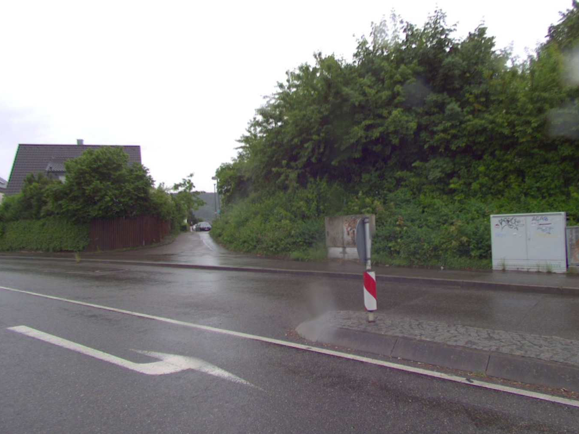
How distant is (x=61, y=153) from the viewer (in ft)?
131

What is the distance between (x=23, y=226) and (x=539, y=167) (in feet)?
88.1

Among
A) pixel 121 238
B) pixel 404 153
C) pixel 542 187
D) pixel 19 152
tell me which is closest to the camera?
pixel 542 187

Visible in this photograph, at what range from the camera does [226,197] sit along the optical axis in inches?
1335

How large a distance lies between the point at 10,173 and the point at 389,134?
34.5 metres

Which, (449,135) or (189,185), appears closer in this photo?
(449,135)

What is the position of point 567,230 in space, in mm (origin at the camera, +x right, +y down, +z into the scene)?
(7223, 337, 10938)

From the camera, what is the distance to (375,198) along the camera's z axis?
16.8m

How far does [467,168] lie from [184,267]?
35.5ft

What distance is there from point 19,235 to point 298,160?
18160 mm

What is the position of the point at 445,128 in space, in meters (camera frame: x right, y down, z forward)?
(5.51, -3.04, 15.00)

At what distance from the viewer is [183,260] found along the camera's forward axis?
17202 mm

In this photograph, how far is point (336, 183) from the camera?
18305 millimetres

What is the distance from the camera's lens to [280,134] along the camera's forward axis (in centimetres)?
2046

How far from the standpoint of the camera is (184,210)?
4448 cm

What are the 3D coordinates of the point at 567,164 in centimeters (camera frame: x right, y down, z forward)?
(908, -167, 1379)

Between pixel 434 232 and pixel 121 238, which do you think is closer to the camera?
pixel 434 232

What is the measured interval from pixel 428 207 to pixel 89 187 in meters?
16.8

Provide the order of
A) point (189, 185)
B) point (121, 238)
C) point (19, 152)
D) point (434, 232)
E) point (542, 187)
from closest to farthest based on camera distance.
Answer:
point (434, 232) < point (542, 187) < point (121, 238) < point (19, 152) < point (189, 185)

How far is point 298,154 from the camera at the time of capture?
19.6m

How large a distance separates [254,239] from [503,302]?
10082 millimetres

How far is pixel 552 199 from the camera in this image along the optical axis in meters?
13.7

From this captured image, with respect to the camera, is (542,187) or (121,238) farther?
(121,238)
